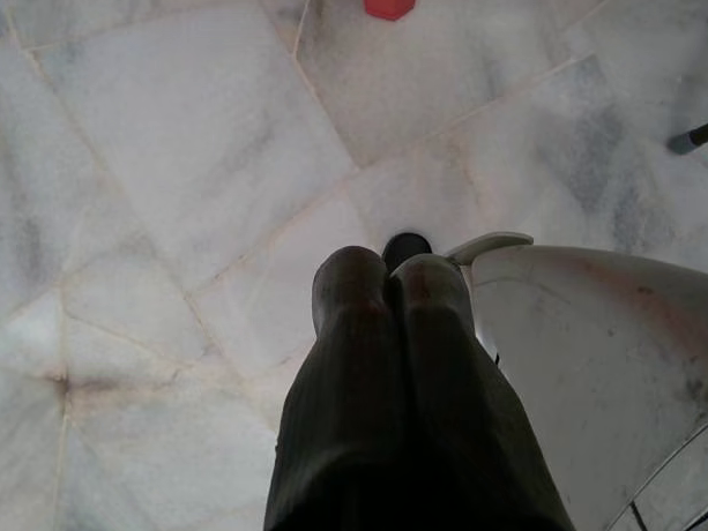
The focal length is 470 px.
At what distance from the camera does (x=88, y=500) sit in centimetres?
66.9

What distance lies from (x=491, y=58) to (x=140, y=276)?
0.539 meters

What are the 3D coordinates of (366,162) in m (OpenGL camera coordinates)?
(0.016, 0.133, -0.605)

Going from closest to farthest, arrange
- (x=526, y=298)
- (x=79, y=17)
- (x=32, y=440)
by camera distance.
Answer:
(x=526, y=298)
(x=79, y=17)
(x=32, y=440)

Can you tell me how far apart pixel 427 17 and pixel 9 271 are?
2.120 feet

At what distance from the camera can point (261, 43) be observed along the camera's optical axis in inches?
23.30

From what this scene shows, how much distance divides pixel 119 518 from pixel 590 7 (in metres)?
0.939

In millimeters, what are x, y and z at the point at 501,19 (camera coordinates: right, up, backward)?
(186, 311, -587)

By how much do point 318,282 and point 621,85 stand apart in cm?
65.7

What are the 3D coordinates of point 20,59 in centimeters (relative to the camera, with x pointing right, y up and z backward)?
(-42.9, 26.5, -59.8)

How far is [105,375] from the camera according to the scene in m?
0.647

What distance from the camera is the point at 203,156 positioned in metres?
0.609

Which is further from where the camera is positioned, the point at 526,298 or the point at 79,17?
the point at 79,17

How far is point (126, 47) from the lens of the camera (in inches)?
23.38

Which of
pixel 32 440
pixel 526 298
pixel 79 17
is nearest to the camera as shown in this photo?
pixel 526 298

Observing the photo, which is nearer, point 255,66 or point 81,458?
point 255,66

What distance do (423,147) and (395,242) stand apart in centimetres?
12.8

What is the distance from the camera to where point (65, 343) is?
25.30 inches

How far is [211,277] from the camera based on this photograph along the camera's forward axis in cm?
62.7

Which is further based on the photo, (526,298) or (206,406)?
(206,406)

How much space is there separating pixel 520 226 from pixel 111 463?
652mm

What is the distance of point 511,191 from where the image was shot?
61.1 cm

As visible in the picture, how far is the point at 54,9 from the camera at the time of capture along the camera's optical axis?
0.590m
